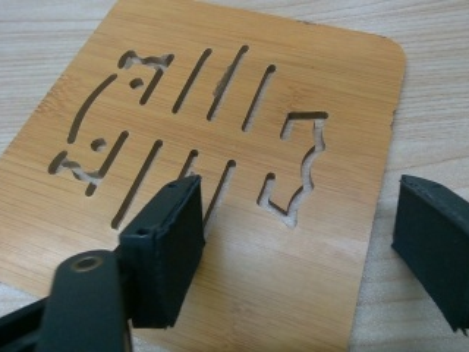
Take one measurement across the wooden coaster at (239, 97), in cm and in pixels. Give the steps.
True size ≈ 14.3 cm
Edges: (14, 140), (373, 212)
Size in pixels = √((373 - 14)² + (212 - 140)²) = 366 px
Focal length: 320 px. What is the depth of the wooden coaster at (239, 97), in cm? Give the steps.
Depth = focal length × true size / size in pixels = 320 × 14.3 / 366 = 12.5 cm
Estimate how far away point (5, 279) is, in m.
0.10
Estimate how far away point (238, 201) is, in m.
0.11
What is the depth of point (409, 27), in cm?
14.4
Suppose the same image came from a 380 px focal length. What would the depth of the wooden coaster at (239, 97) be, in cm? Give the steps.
Depth = focal length × true size / size in pixels = 380 × 14.3 / 366 = 14.8 cm
